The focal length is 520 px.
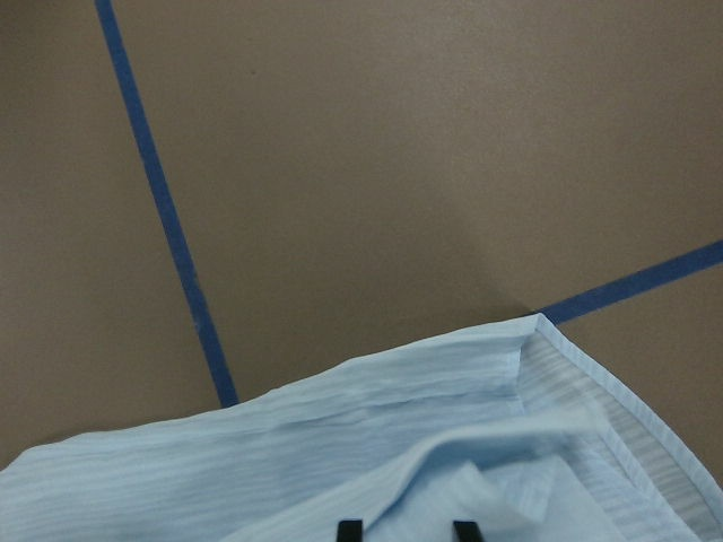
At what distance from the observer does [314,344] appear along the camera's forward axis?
26.3 centimetres

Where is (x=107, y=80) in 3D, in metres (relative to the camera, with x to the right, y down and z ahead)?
(-0.150, -0.111, 0.307)

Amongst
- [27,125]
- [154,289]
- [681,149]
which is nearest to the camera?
[681,149]

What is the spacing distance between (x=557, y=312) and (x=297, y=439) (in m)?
0.14

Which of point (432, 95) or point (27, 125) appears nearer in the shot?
point (432, 95)

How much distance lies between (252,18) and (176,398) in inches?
8.43

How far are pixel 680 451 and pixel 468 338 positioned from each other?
4.01 inches

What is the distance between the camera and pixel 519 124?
0.27 meters

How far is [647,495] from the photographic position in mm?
226

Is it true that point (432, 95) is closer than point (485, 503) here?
No

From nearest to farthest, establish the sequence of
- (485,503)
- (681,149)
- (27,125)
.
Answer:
(485,503), (681,149), (27,125)

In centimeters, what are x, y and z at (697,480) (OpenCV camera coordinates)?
(14.3, 9.1, 22.3)

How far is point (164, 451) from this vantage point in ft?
0.86

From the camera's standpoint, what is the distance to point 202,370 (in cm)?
26.9

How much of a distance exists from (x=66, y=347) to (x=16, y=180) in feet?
0.35

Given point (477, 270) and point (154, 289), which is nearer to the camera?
point (477, 270)

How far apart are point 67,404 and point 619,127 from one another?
0.32 meters

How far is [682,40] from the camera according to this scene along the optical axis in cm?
26.0

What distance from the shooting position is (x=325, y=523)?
0.760 ft

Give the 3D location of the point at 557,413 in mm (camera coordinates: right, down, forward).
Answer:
(88, 65, 236)

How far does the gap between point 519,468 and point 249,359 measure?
0.451 ft

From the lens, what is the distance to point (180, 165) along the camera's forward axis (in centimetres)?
29.2

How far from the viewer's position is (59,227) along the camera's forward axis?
0.30m
